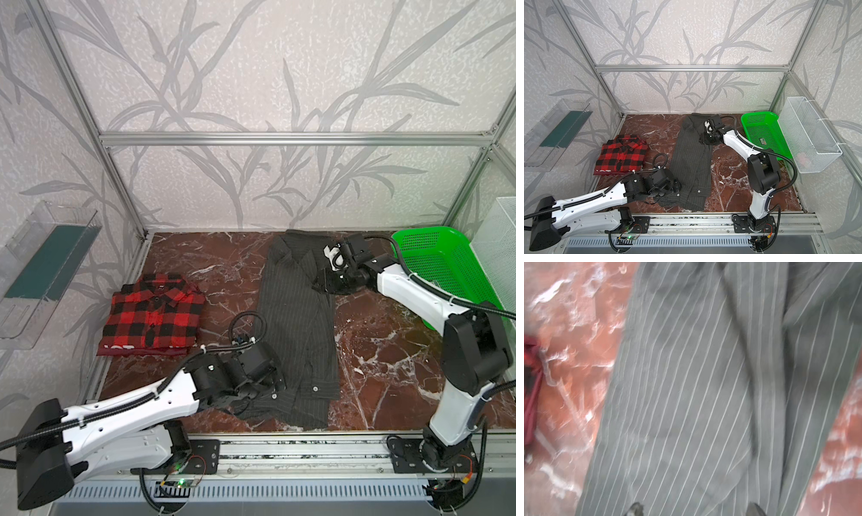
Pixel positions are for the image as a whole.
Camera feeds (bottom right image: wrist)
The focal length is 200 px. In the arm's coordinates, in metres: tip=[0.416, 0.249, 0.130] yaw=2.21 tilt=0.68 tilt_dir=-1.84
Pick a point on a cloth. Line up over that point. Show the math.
Cloth: at (691, 389)
Where the gripper would land: (738, 461)
Error right in the image ≈ -0.041 m
Error up in the image ≈ 0.064 m
Image right, in the arm's axes = (cos(yaw), sin(yaw)) = (cos(2.21), sin(2.21)) = (-0.597, 0.803)
Image up, in the arm's axes = (-sin(yaw), cos(yaw)) = (-0.803, -0.597)
Move = error right × image right + error up × image up = -0.041 × (-0.597, 0.803) + 0.064 × (-0.803, -0.597) = (-0.027, -0.071) m
Goal = tip + move = (0.416, 0.249) + (-0.027, -0.071) = (0.389, 0.178) m
Distance to move = √((-0.027)² + (-0.071)²) = 0.076 m
Lined up to begin with (within 0.02 m)? 0.076 ≥ 0.02, so no
